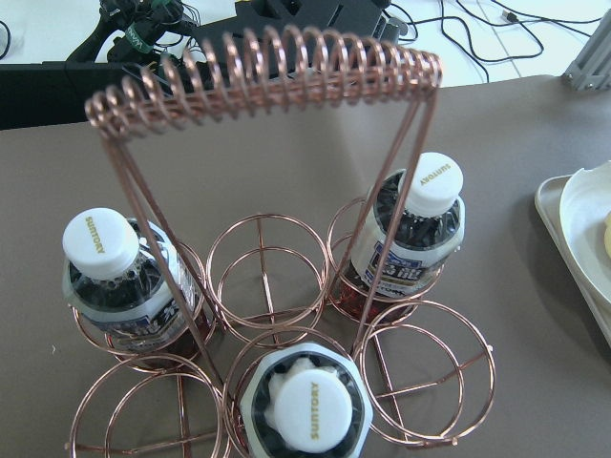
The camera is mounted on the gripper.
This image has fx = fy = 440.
Let me know the depth of point (255, 314).
Answer:
16.3 inches.
Not the pixel distance, the real one: how far is point (223, 223) from point (555, 135)?
Answer:
16.1 inches.
What distance is there between point (255, 314) and point (507, 218)?
Answer:
11.2 inches.
distance camera point (223, 223)
Answer:
18.1 inches.
What's the depth of point (507, 218) in this frame?
Answer:
18.7 inches.
between point (555, 135) and point (303, 346) which is further from camera
Answer:
Point (555, 135).
Which has more distance from the camera: point (447, 151) or point (11, 299)?
Answer:
Point (447, 151).
